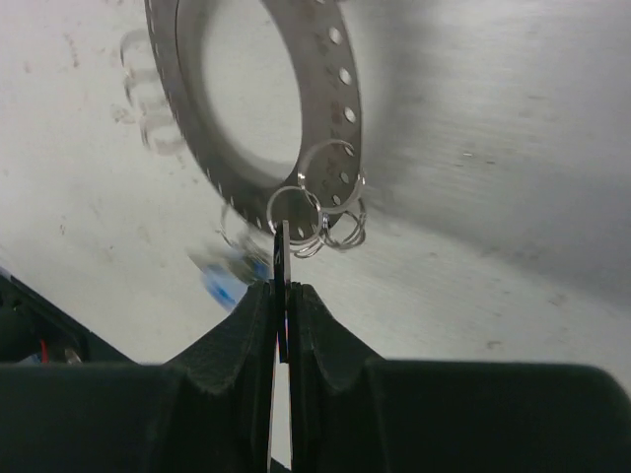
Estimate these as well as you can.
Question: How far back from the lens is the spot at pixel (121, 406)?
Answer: 0.031 metres

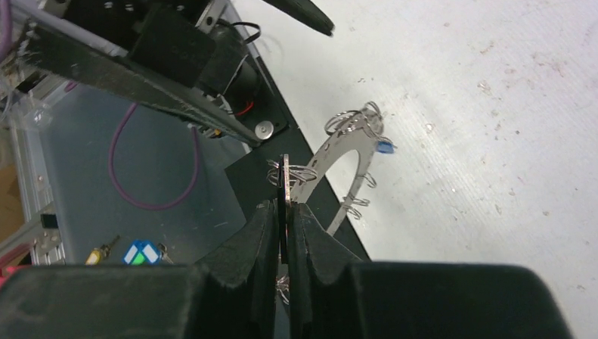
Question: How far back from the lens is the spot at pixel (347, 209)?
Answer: 0.429 metres

